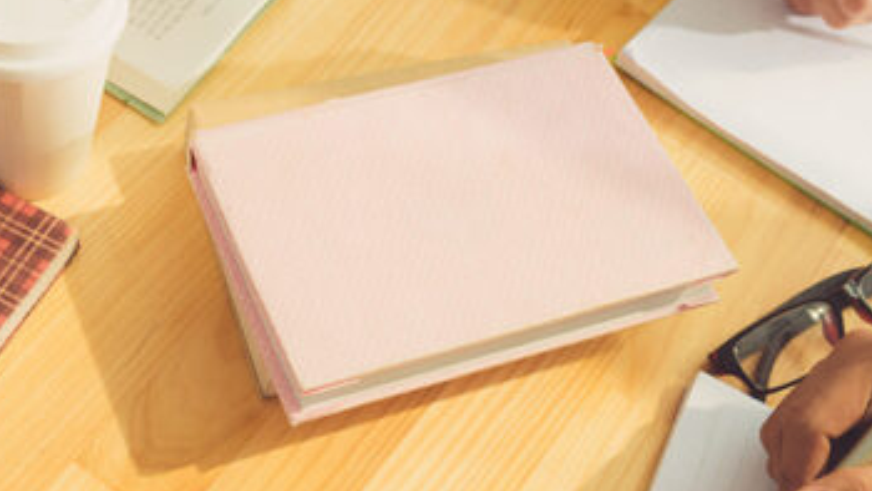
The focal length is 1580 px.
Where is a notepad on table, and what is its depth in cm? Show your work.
Position in the image: (449, 225)
Endpoints: (220, 255), (688, 195)
Size in the image = sqrt((688 - 220)^2 + (255 - 195)^2) = 472 px
Actual size: about 20.6 cm
Depth = focal length * actual size / size in the image = 1580 * 20.6 / 472 = 69.0 cm
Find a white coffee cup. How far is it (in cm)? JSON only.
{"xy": [23, 38], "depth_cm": 60.3}
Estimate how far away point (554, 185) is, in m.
0.704
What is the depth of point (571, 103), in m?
0.728
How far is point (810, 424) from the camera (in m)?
0.677
